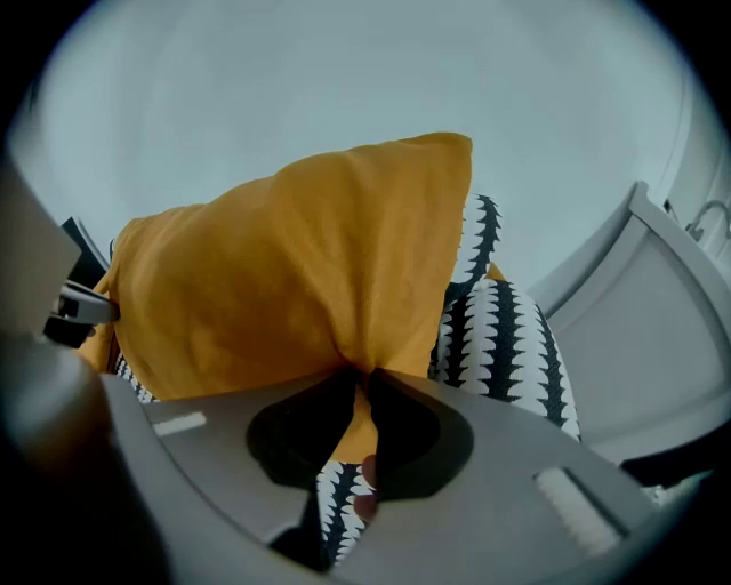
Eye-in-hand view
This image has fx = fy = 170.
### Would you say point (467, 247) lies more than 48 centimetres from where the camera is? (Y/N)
N.

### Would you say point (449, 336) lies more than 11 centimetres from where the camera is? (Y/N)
Y.

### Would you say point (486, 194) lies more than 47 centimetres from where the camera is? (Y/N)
N.

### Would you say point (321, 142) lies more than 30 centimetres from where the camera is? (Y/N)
N.

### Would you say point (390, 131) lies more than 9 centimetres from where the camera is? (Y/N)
Y.

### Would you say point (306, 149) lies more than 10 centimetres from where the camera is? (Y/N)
Y.

